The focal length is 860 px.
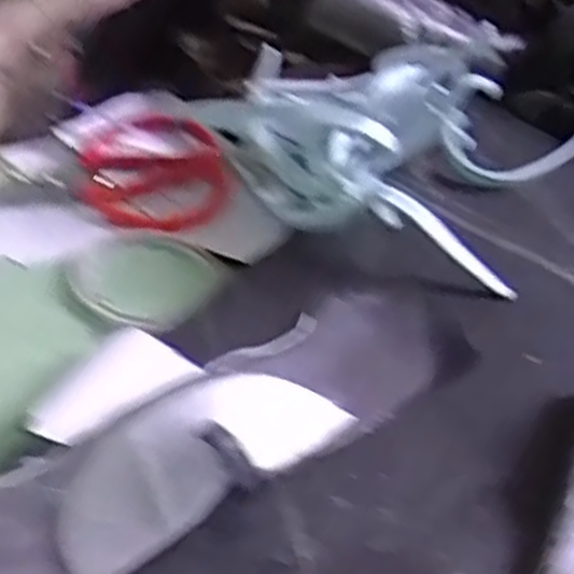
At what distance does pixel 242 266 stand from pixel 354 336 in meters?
0.094

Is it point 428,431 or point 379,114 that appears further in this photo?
point 379,114

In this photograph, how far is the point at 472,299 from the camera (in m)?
0.512

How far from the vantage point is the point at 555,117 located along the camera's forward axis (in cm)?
64.4

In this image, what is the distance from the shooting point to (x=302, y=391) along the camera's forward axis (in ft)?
1.460

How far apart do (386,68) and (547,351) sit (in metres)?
0.221

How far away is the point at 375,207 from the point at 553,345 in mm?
132

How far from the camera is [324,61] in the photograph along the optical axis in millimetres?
661

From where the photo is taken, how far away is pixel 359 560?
0.390 m

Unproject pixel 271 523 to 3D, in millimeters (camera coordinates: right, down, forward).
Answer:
(-7, 111, 397)

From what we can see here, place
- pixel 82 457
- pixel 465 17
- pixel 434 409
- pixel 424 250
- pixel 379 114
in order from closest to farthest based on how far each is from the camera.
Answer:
1. pixel 82 457
2. pixel 434 409
3. pixel 424 250
4. pixel 379 114
5. pixel 465 17

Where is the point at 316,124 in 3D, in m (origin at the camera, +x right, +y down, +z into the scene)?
(0.018, -0.101, 0.547)

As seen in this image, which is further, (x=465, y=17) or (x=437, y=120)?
(x=465, y=17)

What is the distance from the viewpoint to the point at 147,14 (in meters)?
0.626

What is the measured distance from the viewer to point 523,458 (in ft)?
1.438

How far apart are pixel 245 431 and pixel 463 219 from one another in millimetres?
243

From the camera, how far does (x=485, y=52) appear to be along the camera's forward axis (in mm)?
687

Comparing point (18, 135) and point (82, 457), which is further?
point (18, 135)

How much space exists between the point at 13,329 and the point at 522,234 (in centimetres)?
32.2

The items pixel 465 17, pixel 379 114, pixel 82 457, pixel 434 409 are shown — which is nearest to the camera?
pixel 82 457

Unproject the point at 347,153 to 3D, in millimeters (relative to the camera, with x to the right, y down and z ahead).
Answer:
(38, -83, 549)

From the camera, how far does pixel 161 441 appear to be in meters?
0.392

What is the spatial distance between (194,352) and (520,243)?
227 mm
